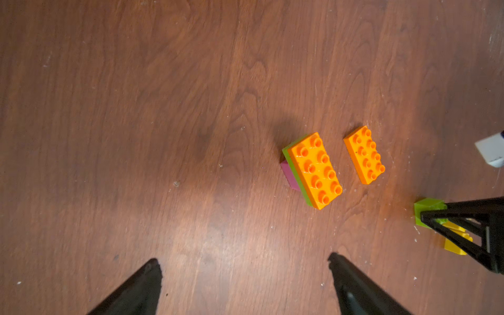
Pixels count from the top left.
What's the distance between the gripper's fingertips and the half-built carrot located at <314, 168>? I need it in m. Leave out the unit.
0.102

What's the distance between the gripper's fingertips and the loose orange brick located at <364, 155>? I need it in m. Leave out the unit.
0.195

